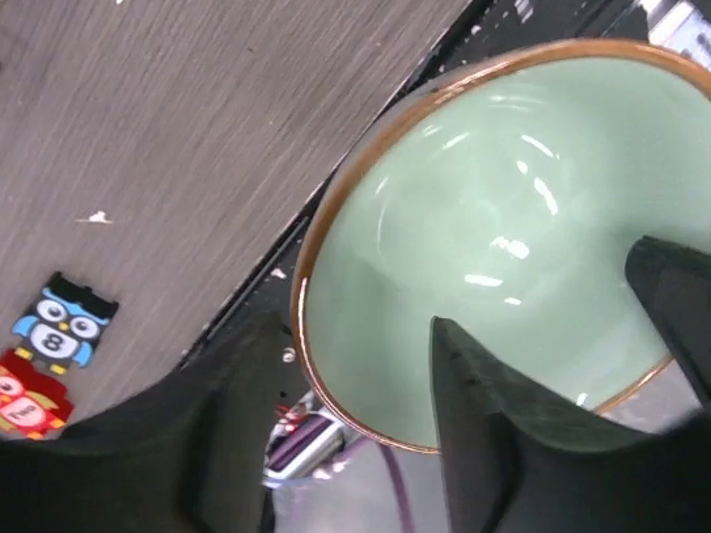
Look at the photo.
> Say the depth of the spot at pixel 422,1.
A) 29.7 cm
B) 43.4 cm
A
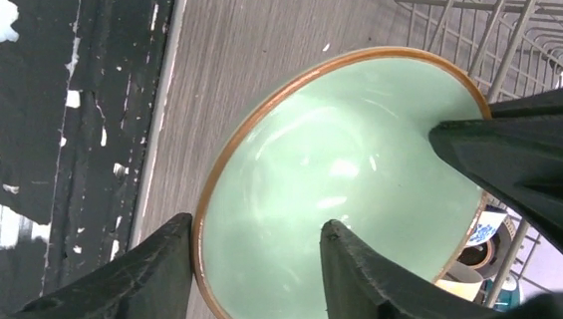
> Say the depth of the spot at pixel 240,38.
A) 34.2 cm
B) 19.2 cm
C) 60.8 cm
A
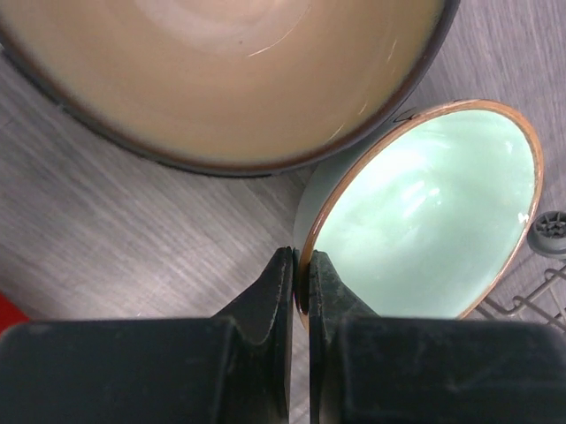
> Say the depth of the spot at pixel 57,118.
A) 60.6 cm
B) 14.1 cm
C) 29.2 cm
B
